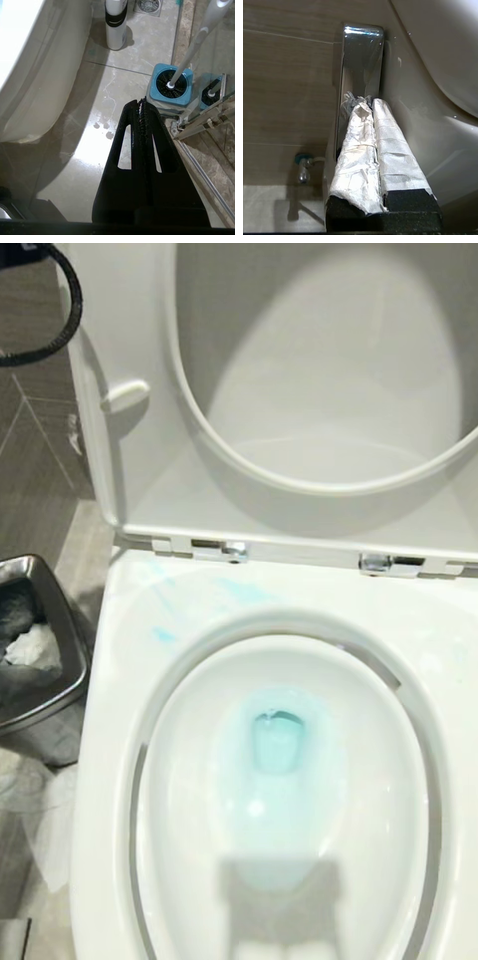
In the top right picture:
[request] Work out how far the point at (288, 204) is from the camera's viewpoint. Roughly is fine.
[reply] approximately 28 in
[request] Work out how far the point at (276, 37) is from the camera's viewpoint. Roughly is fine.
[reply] approximately 12 in
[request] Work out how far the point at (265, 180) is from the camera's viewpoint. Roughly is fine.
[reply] approximately 28 in
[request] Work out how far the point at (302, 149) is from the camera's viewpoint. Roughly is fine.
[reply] approximately 22 in
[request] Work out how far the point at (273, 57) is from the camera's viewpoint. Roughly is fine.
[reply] approximately 13 in
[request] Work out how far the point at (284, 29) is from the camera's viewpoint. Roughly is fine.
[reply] approximately 12 in
